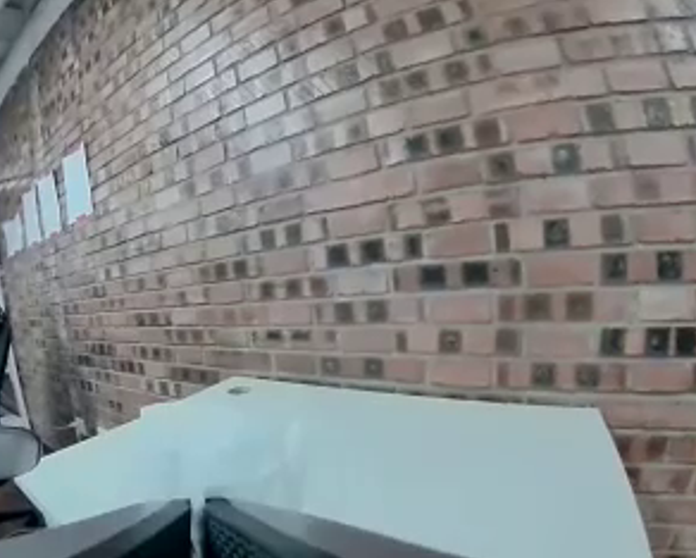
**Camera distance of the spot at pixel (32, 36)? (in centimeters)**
120 cm.

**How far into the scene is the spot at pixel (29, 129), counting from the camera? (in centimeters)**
126 cm.

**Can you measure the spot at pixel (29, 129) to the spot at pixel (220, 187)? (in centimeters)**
136 cm.

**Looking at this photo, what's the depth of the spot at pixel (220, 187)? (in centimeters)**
87 cm.

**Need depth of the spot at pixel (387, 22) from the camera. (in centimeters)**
69 cm.

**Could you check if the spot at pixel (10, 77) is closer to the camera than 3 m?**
Yes.

